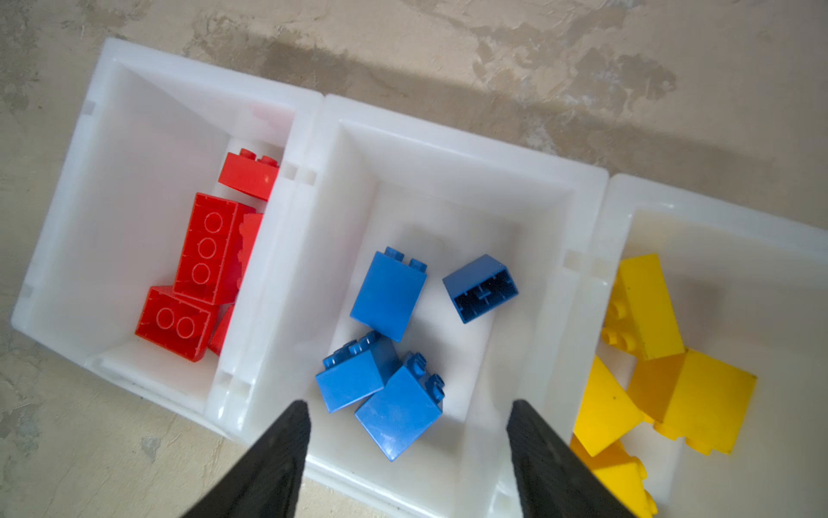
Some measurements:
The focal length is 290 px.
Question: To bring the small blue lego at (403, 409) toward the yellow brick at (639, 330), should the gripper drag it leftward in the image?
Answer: no

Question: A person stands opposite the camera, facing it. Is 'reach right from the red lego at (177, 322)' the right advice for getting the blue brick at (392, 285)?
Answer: no

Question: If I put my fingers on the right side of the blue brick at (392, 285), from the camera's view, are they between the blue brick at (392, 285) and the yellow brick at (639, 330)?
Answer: yes

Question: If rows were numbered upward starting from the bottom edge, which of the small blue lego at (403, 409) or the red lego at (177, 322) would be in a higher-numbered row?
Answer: the red lego

